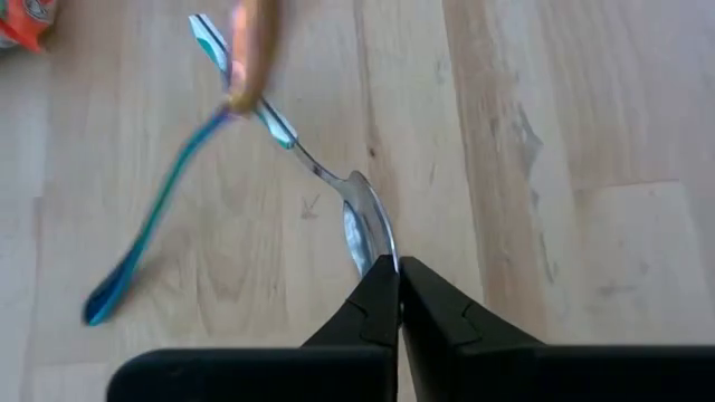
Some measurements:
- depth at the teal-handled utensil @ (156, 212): 19 cm
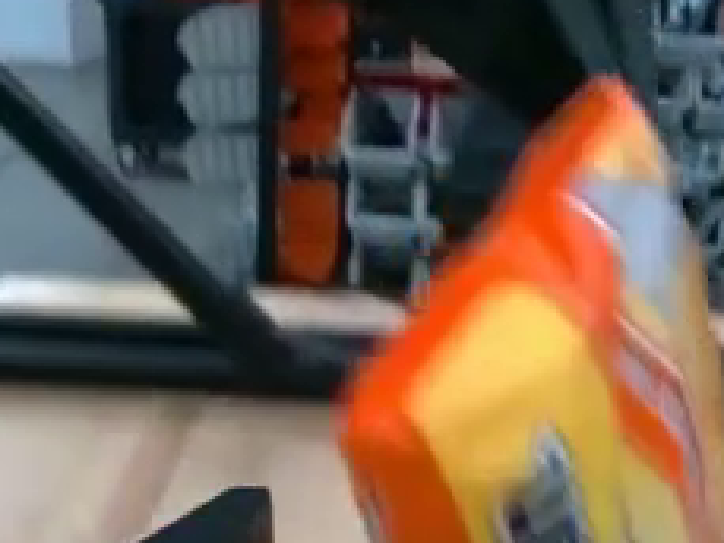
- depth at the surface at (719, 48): 204 cm
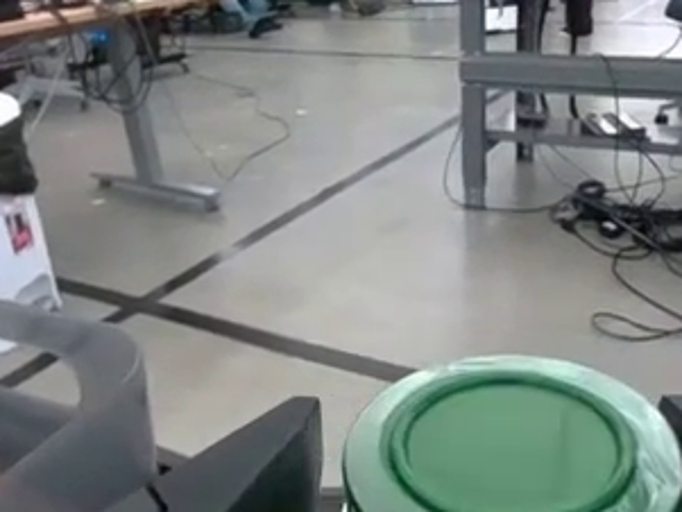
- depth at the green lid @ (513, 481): 8 cm
